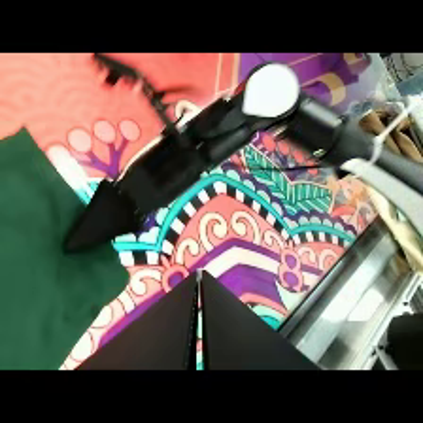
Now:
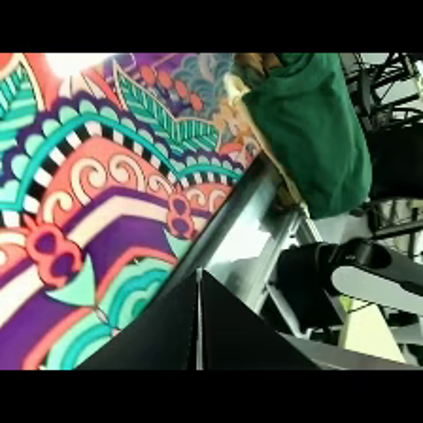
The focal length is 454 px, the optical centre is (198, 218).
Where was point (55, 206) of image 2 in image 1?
[185, 251]
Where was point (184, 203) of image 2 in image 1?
[295, 258]
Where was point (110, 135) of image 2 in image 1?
[233, 193]
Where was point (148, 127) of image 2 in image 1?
[266, 188]
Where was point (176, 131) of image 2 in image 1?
[291, 192]
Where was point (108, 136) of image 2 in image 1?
[231, 195]
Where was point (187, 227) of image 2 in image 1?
[297, 281]
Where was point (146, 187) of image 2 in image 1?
[261, 241]
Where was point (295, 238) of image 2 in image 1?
[409, 306]
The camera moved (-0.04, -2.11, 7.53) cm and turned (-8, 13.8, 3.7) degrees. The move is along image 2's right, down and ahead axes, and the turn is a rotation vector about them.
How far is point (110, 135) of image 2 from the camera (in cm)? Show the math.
In image 1: (233, 193)
Lens distortion: small
With the camera's turn undone = (233, 193) rotated by (8, -13.8, -3.7) degrees = (119, 129)
Disparity in x = 119 - 110 = 9 px, too small to triangulate
Estimated depth ≈ 61.9 cm
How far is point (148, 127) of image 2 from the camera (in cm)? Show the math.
In image 1: (266, 188)
Lens distortion: small
With the camera's turn undone = (266, 188) rotated by (8, -13.8, -3.7) degrees = (152, 123)
Disparity in x = 152 - 148 = 4 px, too small to triangulate
Estimated depth ≈ 68.1 cm
